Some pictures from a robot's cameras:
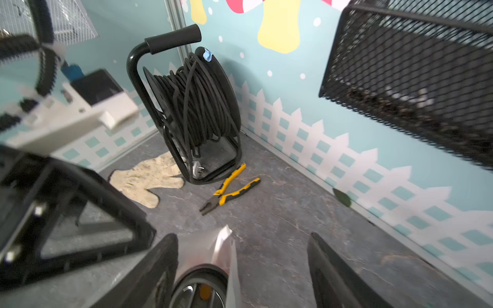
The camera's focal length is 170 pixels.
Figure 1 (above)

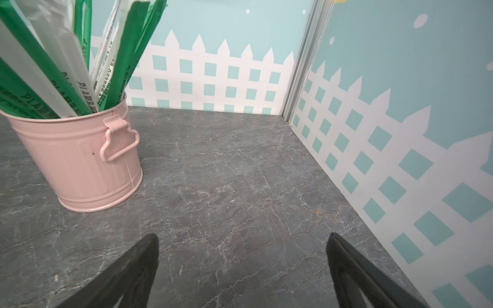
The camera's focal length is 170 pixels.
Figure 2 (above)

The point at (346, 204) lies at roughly 28.4 centimetres from the camera.
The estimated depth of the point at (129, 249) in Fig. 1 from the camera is 12.3 centimetres.
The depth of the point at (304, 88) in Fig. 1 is 39.7 centimetres.
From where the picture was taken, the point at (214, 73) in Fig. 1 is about 37.4 centimetres away.
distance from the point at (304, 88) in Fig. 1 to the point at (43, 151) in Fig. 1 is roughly 41.7 centimetres
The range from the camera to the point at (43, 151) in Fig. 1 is 11.6 centimetres.
